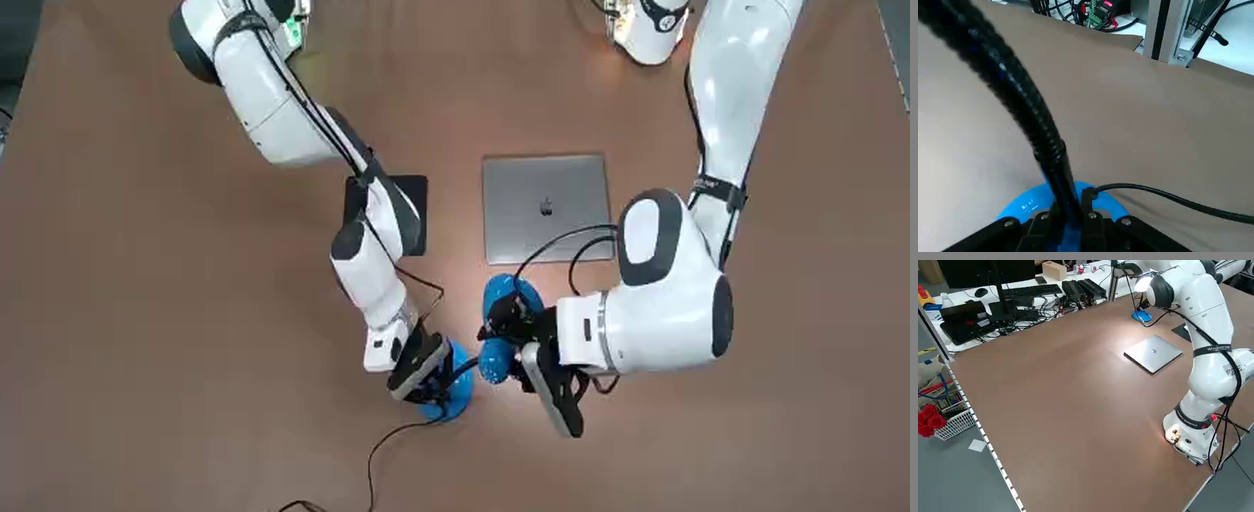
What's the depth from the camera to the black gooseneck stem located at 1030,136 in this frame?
approximately 62 mm
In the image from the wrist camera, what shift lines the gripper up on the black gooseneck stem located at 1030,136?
8 mm to the left; 62 mm up
